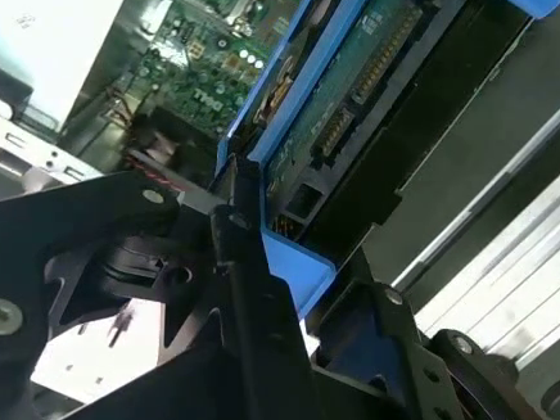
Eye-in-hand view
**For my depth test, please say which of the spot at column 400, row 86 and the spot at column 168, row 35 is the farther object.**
The spot at column 168, row 35.

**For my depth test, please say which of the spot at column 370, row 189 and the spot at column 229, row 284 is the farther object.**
The spot at column 370, row 189.

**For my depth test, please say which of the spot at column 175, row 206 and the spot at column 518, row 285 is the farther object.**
The spot at column 518, row 285.

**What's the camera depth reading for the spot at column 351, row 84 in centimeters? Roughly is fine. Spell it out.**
Twelve centimetres.

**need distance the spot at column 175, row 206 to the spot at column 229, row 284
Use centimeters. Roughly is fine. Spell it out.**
Three centimetres.

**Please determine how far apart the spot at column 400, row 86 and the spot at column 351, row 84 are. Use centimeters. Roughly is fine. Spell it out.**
One centimetre.

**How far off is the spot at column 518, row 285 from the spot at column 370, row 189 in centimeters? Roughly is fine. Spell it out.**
Fifty centimetres.

